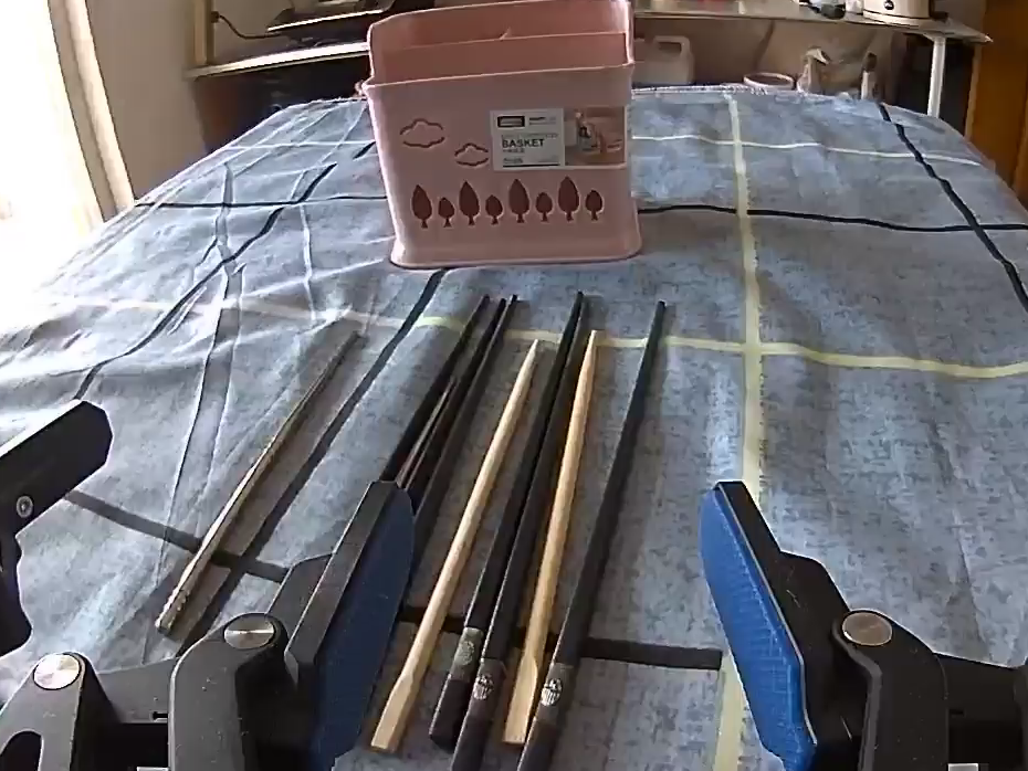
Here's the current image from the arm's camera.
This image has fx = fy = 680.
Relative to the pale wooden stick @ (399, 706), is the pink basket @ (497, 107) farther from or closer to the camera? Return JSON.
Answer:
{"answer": "farther"}
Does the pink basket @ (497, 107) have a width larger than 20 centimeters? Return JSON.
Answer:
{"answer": false}
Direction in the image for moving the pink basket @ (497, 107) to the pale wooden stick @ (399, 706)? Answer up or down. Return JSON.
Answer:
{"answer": "down"}
